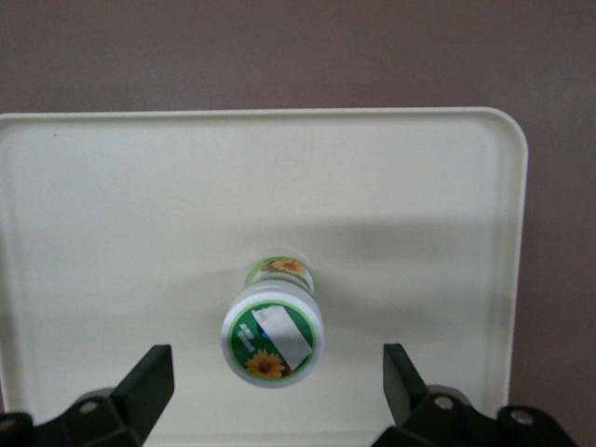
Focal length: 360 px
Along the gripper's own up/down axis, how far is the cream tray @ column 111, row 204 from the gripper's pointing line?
5 centimeters up
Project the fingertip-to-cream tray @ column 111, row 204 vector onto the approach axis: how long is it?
About 11 centimeters
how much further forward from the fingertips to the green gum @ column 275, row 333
About 3 centimeters
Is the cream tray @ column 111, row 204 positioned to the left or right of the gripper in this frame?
Left
